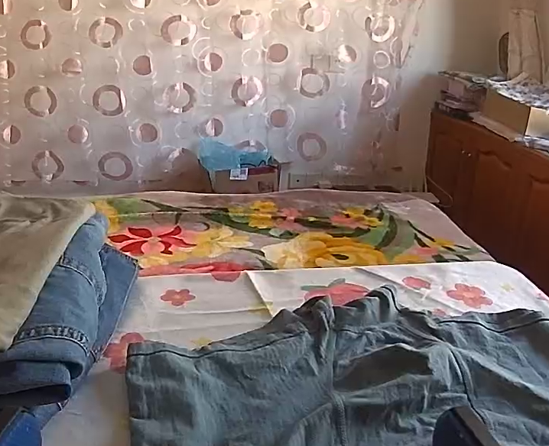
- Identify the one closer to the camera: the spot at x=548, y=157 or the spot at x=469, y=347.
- the spot at x=469, y=347
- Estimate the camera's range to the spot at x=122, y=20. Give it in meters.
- roughly 1.87 meters
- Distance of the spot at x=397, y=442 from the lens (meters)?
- roughly 0.30 meters
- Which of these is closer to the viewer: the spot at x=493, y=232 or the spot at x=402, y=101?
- the spot at x=493, y=232
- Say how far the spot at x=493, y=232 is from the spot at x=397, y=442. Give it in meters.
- roughly 1.82 meters
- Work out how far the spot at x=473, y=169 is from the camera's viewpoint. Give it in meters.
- roughly 2.02 meters
